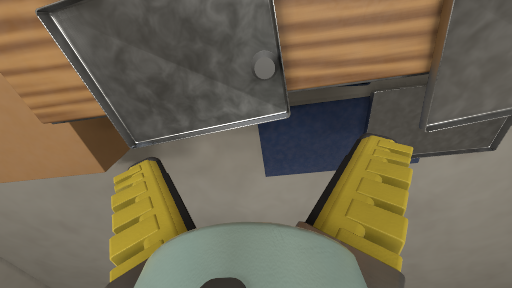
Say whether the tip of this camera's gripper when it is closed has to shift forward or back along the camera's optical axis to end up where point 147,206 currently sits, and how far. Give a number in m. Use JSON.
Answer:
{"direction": "back", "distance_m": 0.041}

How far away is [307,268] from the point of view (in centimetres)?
3.7

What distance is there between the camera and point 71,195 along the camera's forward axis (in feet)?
6.341

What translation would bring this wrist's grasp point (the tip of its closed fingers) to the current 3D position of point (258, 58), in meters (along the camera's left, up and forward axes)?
(-0.005, 0.218, 0.332)

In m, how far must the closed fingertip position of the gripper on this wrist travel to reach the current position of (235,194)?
1.828

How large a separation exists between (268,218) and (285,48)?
1.899m

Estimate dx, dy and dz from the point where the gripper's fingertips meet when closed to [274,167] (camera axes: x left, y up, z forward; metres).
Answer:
(-0.162, -0.193, 1.541)

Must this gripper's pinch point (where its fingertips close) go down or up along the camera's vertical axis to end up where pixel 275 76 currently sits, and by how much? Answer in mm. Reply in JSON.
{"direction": "up", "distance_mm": 195}

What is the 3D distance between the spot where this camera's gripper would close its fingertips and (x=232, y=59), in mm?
440

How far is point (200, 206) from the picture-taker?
6.482ft

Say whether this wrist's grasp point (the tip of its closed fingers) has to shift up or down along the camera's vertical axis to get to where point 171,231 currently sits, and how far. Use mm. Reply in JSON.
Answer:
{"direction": "down", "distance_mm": 17}

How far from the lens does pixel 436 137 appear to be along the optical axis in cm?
146.0

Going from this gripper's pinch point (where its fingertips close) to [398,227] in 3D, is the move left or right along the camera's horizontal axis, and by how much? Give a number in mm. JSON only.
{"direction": "right", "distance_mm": 41}

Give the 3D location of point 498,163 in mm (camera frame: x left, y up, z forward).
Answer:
(-2051, -165, 1594)

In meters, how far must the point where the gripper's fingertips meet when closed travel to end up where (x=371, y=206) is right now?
0.067

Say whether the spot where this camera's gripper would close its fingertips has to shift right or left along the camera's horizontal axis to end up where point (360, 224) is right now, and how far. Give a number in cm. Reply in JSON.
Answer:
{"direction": "right", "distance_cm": 3.2}

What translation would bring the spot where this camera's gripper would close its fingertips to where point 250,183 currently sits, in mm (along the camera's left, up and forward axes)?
(53, -360, 1667)

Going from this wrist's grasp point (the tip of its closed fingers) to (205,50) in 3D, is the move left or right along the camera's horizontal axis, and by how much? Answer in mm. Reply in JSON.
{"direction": "left", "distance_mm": 129}

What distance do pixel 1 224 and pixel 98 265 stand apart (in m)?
1.190

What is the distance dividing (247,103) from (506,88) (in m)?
0.703
